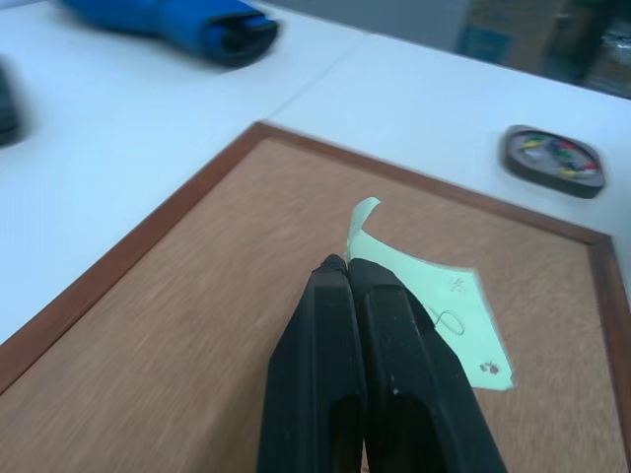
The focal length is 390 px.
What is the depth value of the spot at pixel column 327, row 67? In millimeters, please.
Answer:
It's roughly 492mm from the lens.
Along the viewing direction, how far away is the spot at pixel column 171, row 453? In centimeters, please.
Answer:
15.2cm, roughly.
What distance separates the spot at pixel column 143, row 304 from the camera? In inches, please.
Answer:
Estimated at 7.8in.
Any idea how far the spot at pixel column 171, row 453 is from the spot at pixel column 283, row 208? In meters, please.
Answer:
approx 0.158m
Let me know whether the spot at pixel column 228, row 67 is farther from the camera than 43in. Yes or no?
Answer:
No
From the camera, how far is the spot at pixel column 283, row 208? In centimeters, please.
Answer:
26.5cm.
